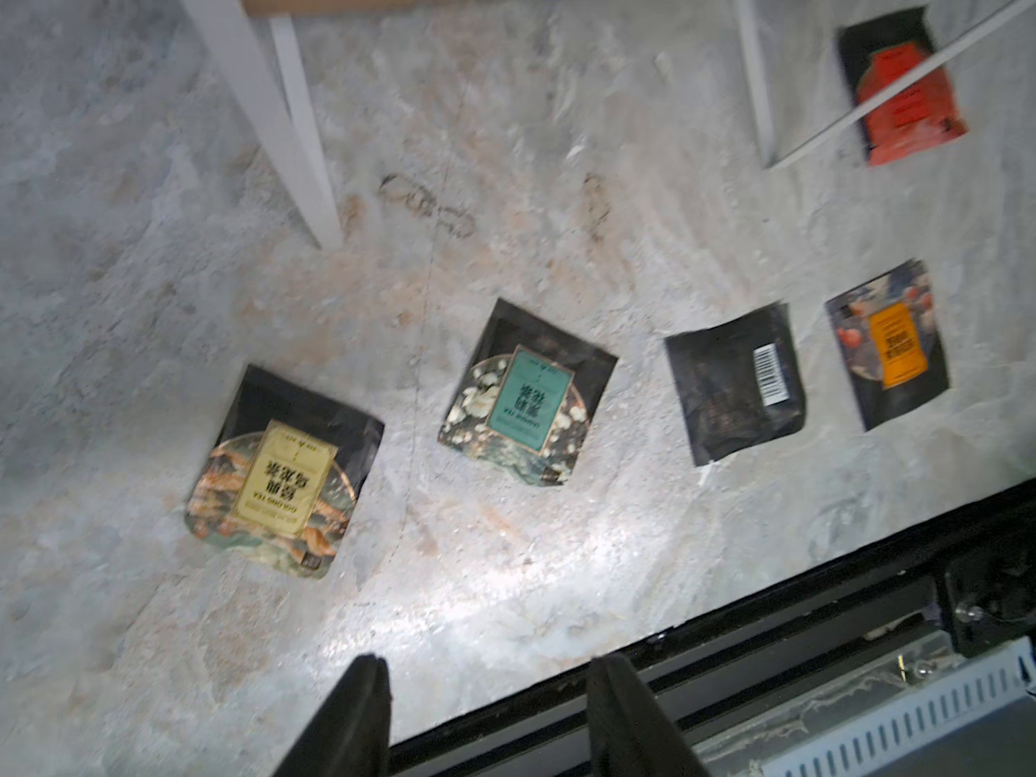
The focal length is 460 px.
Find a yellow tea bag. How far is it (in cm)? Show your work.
Location: (282, 470)
Edges: (213, 447), (354, 507)
Size in pixels = √((354 − 213)² + (507 − 447)²) = 153 px
Real size ≈ 7.9 cm
Distance = focal length × real size / size in pixels = 460 × 7.9 / 153 = 23.8 cm
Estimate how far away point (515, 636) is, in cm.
27.7
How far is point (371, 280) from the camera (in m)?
0.26
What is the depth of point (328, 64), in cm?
25.5
